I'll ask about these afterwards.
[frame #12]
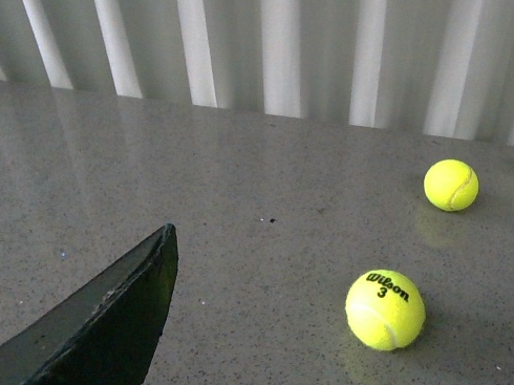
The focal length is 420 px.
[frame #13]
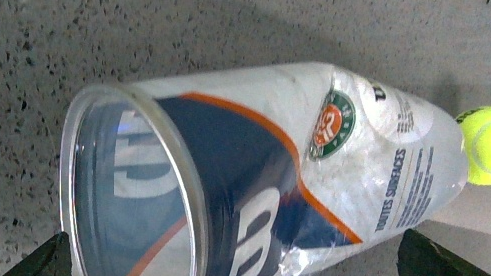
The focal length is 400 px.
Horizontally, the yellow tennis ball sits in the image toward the right.
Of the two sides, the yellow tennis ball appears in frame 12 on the right.
